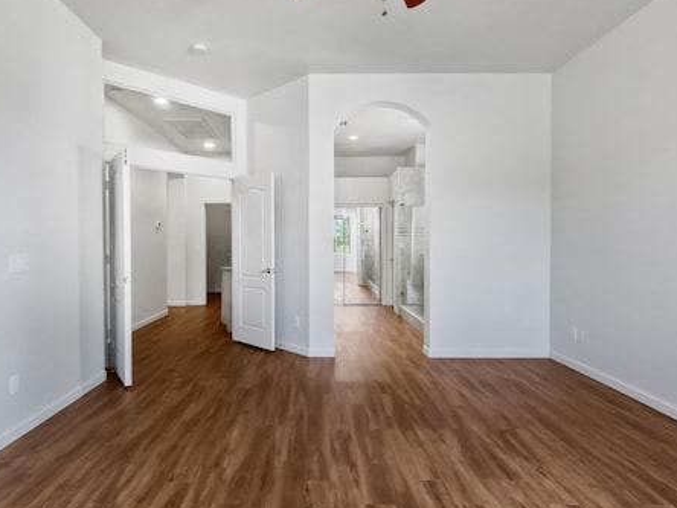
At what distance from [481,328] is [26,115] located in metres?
4.42

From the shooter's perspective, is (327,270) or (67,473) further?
(327,270)

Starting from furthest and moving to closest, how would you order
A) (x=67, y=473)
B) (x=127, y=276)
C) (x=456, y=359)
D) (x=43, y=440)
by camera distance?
(x=456, y=359) → (x=127, y=276) → (x=43, y=440) → (x=67, y=473)

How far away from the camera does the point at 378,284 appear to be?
892 cm

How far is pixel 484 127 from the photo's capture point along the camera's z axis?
14.5ft

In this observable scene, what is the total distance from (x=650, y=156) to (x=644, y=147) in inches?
4.0

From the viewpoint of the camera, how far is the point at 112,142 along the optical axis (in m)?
3.74

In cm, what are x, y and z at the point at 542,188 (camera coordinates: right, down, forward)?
(220, -69, 440)

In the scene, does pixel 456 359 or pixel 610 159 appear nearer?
pixel 610 159

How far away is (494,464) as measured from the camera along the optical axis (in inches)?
84.7

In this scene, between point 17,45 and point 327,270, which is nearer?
point 17,45

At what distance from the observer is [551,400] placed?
10.2ft

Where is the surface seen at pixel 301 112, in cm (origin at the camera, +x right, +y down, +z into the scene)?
(-43, -155, 444)

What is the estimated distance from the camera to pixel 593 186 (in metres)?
3.77

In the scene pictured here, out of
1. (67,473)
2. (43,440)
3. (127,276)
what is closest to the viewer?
(67,473)

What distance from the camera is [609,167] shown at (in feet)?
11.8

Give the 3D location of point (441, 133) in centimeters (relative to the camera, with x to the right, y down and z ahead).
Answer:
(110, -128, 438)

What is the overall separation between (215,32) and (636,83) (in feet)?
11.4

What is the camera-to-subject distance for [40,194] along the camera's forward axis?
263cm

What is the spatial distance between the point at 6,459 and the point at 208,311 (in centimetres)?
518

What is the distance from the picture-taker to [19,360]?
7.80 ft

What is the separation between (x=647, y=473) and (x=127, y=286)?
376 centimetres

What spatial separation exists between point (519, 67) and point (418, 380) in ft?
11.1
